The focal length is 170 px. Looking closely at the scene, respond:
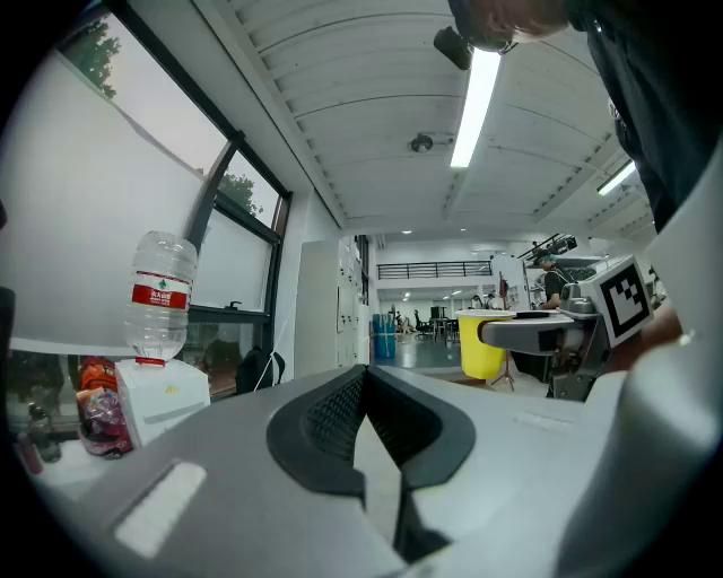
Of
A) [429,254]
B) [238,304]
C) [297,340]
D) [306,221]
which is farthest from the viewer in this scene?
[429,254]

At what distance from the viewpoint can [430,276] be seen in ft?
12.669

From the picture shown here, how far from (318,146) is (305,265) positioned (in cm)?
132.1

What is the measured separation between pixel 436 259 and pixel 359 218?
85.29 inches

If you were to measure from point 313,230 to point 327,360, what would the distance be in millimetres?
1468

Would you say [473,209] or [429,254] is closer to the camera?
[473,209]

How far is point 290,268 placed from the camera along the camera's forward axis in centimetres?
166.2

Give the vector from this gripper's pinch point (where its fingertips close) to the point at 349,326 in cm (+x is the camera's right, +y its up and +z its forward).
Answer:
(-16.9, -38.6, 169.6)

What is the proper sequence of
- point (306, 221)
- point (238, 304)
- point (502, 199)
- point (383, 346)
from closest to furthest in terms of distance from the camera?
point (238, 304) → point (306, 221) → point (502, 199) → point (383, 346)

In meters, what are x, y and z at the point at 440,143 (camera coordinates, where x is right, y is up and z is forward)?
(0.812, 1.538, 1.444)

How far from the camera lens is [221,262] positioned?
1.081 metres

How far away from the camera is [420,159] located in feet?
5.592

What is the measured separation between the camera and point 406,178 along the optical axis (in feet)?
6.691

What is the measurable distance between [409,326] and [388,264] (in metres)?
1.666

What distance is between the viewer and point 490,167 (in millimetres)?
1637

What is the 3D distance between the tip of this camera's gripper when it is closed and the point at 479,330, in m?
0.151

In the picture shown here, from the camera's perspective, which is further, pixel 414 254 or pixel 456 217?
pixel 414 254

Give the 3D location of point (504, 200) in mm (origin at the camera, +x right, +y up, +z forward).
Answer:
(2301, 1416, 2183)

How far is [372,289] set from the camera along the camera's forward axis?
396.4 centimetres

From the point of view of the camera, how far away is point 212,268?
1.002 metres

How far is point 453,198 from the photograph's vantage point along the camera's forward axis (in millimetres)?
2241

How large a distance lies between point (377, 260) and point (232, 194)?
11.094ft

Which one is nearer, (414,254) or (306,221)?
(306,221)

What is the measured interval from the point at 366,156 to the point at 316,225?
1019 mm

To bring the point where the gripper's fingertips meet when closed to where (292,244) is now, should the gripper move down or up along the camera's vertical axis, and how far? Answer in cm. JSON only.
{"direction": "up", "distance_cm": 49.9}

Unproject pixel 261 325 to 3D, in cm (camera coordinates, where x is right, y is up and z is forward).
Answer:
(-103.6, -40.0, 154.7)

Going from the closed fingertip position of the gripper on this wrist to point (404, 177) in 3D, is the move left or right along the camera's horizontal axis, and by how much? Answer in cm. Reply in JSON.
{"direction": "right", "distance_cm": 52.6}
